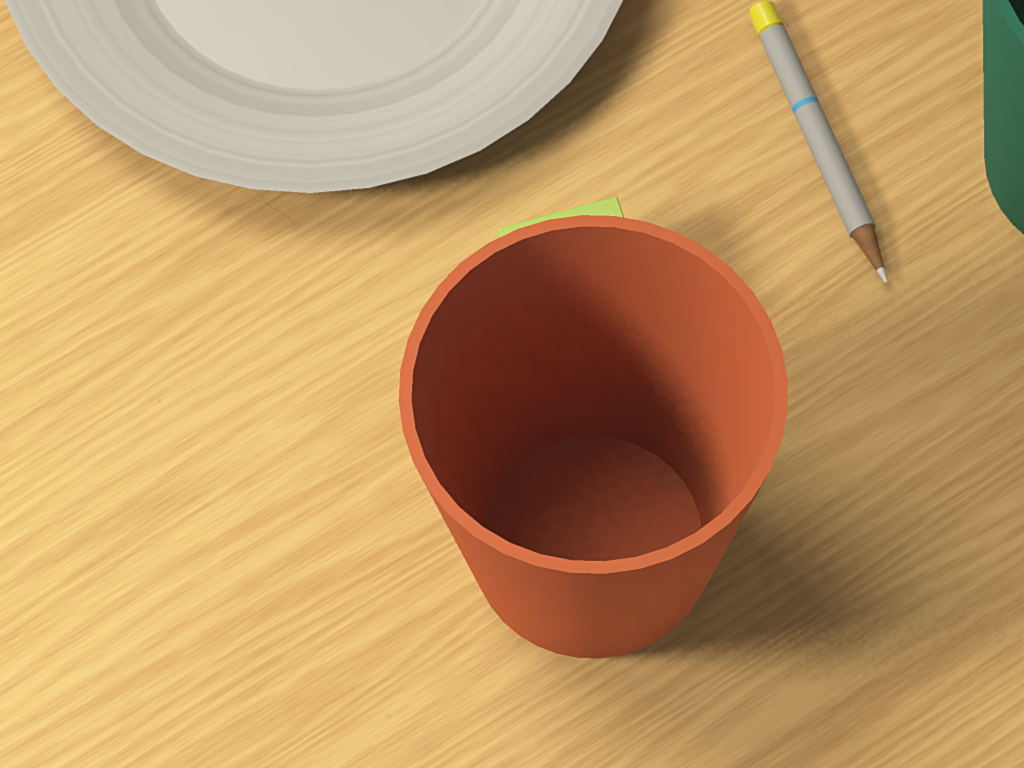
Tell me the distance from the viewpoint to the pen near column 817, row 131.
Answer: 0.887 m, roughly.
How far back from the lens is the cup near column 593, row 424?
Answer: I'd say 0.851 m.
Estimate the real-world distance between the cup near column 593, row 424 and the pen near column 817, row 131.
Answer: Looks like 0.108 m.
